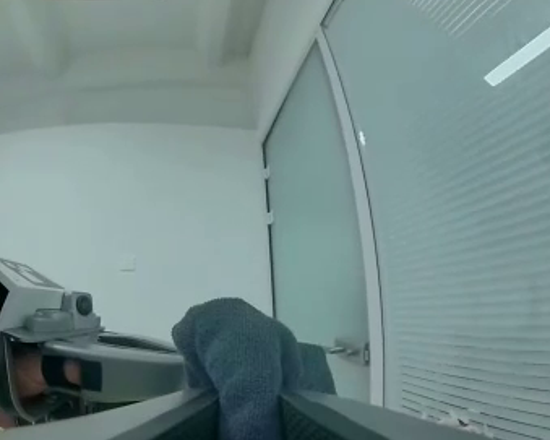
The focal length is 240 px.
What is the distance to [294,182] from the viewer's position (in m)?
1.308

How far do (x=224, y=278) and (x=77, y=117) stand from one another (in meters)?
1.717

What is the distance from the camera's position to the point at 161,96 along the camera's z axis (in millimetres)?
1831

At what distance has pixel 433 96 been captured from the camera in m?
0.533

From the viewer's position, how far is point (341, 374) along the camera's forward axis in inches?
30.34

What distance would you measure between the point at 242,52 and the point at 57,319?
274.5 centimetres

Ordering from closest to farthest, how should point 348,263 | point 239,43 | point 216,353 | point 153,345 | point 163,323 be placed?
point 216,353 < point 153,345 < point 348,263 < point 163,323 < point 239,43

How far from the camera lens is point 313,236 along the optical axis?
1.073m

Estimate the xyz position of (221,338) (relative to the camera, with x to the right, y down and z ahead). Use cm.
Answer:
(-2.4, 5.4, 10.1)

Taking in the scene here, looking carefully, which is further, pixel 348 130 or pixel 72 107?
pixel 72 107

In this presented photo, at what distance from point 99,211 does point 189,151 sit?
2.404 ft

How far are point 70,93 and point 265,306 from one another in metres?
2.340

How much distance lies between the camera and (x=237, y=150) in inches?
71.04

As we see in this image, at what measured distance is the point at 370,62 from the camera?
743 mm

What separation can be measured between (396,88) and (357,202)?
354mm

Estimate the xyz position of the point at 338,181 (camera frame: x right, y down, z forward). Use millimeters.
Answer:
(236, -148, 921)

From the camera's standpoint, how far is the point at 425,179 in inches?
22.12

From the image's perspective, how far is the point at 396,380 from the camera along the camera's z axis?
0.551 metres

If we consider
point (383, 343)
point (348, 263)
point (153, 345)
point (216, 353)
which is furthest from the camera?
point (348, 263)

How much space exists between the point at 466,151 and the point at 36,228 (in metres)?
2.065

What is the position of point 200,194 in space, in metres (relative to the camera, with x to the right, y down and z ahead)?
(-0.493, -0.182, 1.598)

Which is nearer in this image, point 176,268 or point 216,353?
point 216,353

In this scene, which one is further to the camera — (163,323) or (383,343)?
(163,323)
